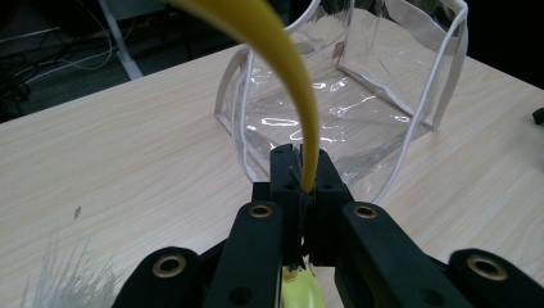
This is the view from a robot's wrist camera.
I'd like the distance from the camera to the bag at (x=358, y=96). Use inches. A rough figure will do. 18 in.
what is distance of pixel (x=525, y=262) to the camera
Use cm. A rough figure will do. 28 cm.
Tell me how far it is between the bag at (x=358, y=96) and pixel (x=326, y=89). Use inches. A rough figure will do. 2 in.
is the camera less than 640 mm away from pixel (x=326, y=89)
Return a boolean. True
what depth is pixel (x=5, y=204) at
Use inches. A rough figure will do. 12 in.
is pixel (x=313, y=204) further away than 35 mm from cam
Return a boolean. True
